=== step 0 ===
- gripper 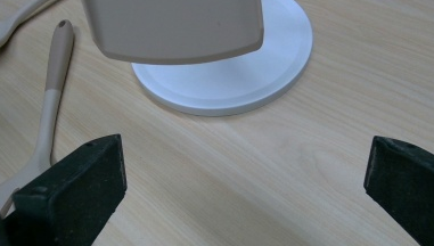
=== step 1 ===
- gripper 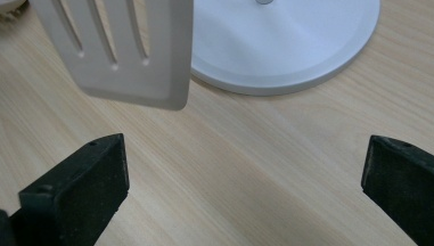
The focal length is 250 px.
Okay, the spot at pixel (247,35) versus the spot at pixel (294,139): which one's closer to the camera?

the spot at pixel (294,139)

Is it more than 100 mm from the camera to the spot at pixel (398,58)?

yes

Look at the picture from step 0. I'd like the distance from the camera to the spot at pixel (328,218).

188 mm

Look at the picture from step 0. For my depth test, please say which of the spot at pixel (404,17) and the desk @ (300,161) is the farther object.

the spot at pixel (404,17)

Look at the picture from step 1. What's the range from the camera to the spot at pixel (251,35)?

227 mm

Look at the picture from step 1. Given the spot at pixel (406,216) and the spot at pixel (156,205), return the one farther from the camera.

the spot at pixel (156,205)

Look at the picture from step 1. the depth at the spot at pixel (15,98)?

253 mm

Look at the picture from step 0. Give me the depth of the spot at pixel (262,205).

198 mm

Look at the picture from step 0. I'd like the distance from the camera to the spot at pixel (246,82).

248 mm

